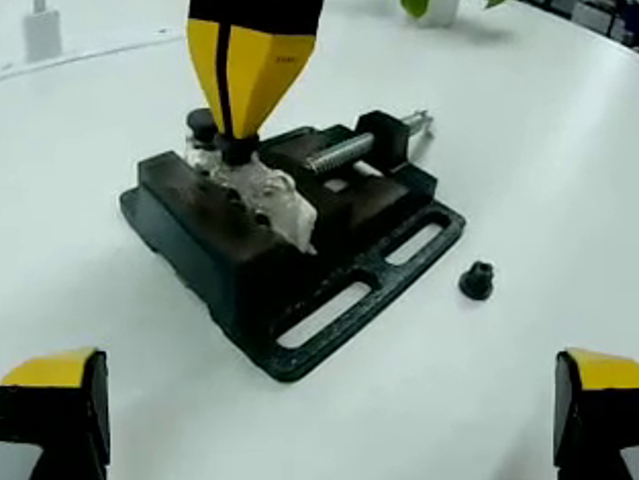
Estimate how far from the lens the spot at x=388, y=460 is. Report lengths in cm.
roughly 14.3 cm
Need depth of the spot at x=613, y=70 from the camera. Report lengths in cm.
roughly 78.5 cm
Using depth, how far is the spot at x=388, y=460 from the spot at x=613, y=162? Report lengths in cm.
roughly 39.7 cm
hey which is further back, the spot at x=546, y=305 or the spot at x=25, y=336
the spot at x=546, y=305
